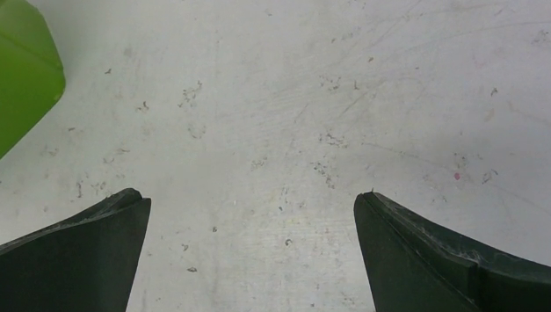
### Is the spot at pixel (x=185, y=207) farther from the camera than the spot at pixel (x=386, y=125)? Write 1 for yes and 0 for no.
1

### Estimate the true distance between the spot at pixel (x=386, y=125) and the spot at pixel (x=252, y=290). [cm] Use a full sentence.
Going straight from the spot at pixel (x=386, y=125) to the spot at pixel (x=252, y=290) covers 18.8 cm.

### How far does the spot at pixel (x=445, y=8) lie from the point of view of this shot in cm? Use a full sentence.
The camera sees the spot at pixel (x=445, y=8) at a depth of 34.5 cm.

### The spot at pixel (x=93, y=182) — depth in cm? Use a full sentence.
Relative to the camera, the spot at pixel (x=93, y=182) sits at a depth of 45.7 cm.

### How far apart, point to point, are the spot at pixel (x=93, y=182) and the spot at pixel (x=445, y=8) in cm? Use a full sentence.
Taking depth into account, the spot at pixel (x=93, y=182) and the spot at pixel (x=445, y=8) are 42.5 cm apart.

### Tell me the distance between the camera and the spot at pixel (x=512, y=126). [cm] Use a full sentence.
The distance from the camera to the spot at pixel (x=512, y=126) is 29.8 cm.

